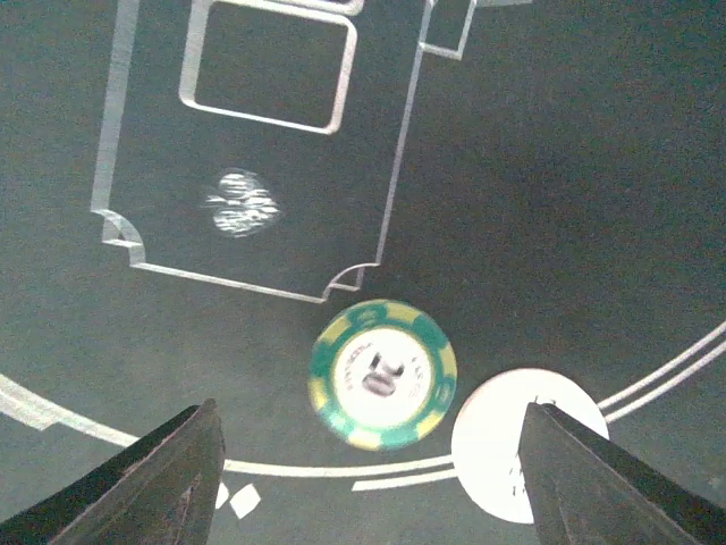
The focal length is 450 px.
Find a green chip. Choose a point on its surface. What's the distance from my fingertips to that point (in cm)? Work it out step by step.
Where the fingertips would meet: at (371, 428), depth ≈ 9.6 cm
Green chip: at (381, 385), depth ≈ 12.0 cm
Ahead = object depth - fingertip depth = 12.0 - 9.6 = 2.4 cm
Right of the fingertips ≈ 0.4 cm
Down from the fingertips ≈ -0.3 cm
Straight-line distance = sqrt(ahead^2 + right^2 + down^2) = sqrt(2.4^2 + 0.4^2 + (-0.3)^2) = 2.5 cm
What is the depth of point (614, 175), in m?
0.13
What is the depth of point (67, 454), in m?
0.14
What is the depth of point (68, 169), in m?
0.13
